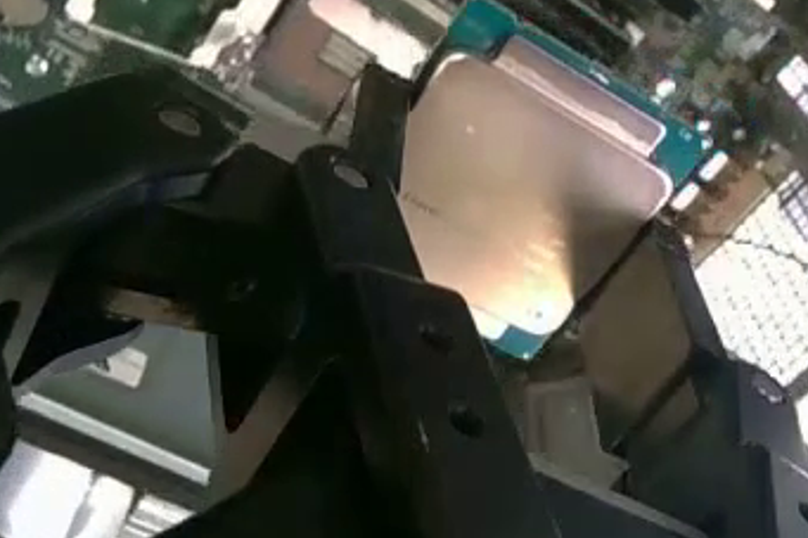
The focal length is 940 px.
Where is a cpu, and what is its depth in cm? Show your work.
Position in the image: (522, 190)
Edge pixels: (414, 85), (616, 257)
Size in the image = sqrt((616 - 414)^2 + (257 - 85)^2) = 265 px
True size: about 4.2 cm
Depth = focal length * true size / size in the image = 940 * 4.2 / 265 = 14.9 cm
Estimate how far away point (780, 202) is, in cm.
36.0
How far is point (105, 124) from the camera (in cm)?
9.9
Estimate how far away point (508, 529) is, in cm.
7.0
